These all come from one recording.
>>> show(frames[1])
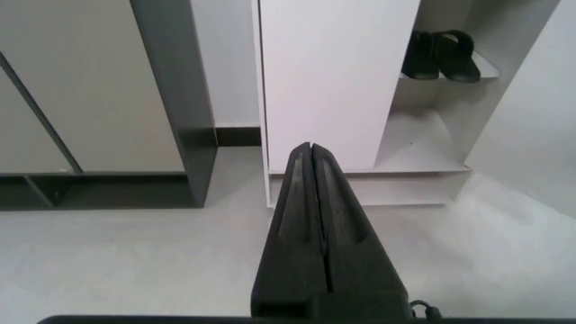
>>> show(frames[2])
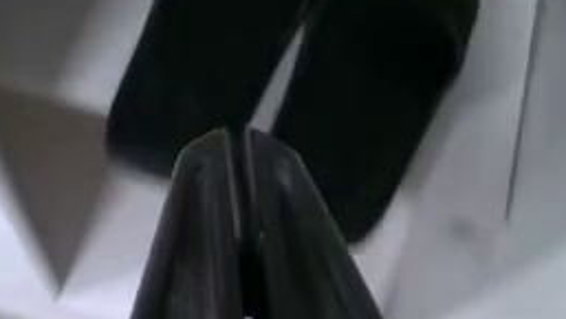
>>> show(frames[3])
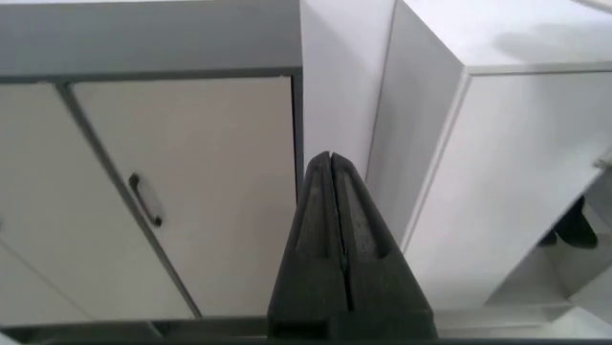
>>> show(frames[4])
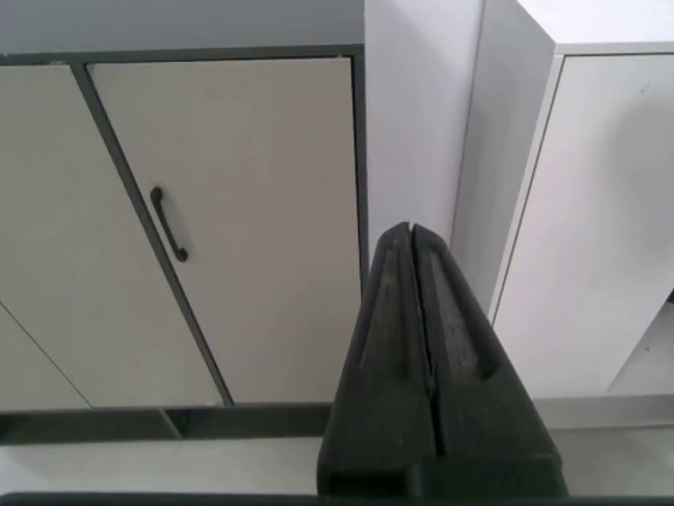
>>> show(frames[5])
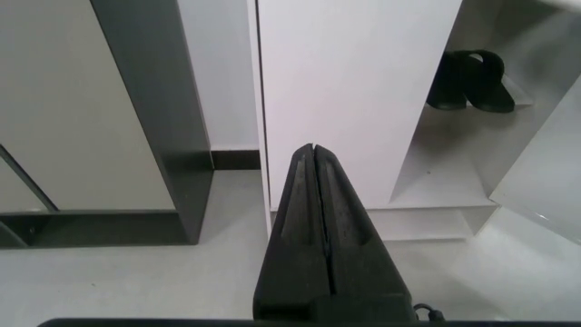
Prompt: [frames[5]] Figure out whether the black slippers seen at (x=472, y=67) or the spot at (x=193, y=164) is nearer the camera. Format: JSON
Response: {"answer": "black slippers seen at (x=472, y=67)"}

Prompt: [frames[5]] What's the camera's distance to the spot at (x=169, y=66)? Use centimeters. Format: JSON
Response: {"answer_cm": 55.1}

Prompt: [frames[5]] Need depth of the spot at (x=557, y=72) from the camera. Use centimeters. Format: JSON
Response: {"answer_cm": 47.3}

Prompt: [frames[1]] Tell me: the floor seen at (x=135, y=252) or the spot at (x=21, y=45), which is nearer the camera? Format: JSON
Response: {"answer": "spot at (x=21, y=45)"}

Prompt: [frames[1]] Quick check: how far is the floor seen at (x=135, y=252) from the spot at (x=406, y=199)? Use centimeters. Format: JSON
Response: {"answer_cm": 67.6}

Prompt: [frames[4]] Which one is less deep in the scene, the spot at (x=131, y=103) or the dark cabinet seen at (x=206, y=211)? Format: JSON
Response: {"answer": "spot at (x=131, y=103)"}

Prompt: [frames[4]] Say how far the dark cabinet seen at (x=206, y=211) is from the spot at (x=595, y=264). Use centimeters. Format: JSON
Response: {"answer_cm": 49.1}

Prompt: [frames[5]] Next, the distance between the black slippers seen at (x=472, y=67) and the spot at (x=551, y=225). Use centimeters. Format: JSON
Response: {"answer_cm": 33.4}

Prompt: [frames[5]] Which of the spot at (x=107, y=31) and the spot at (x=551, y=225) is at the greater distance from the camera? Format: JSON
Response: {"answer": "spot at (x=551, y=225)"}

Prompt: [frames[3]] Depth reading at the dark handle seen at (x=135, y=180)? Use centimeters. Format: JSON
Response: {"answer_cm": 42.6}

